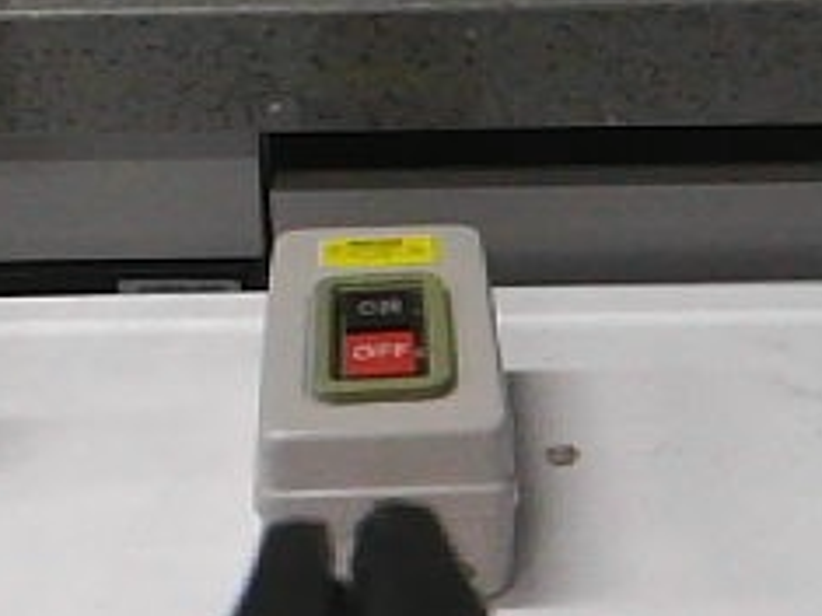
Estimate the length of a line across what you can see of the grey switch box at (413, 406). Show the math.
Real span ≈ 5.7 cm
Opposite edges: (261, 397), (513, 413)
Span in pixels = √((513 − 261)² + (413 − 397)²) = 253 px
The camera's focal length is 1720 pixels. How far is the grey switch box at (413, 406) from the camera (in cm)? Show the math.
Depth = focal length × real span ÷ span in pixels = 1720 × 5.7 ÷ 253 = 38.8 cm
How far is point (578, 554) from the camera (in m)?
0.41
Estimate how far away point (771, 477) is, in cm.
43.9
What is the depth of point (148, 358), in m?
0.51
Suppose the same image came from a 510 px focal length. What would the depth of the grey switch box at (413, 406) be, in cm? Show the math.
Depth = focal length × real span ÷ span in pixels = 510 × 5.7 ÷ 253 = 11.5 cm
